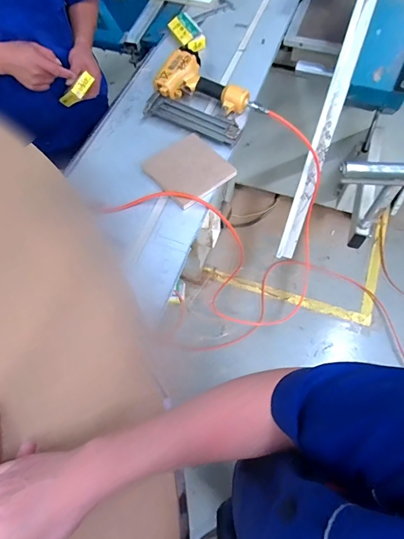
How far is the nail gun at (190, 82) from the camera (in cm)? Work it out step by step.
Opposite edges: (156, 75), (239, 136)
Physical span ≈ 27.6 cm
Span in the image = √((239 - 156)² + (136 - 75)²) = 103 px
Focal length ≈ 340 px
Depth = focal length × physical span / span in the image = 340 × 27.6 / 103 = 91.1 cm
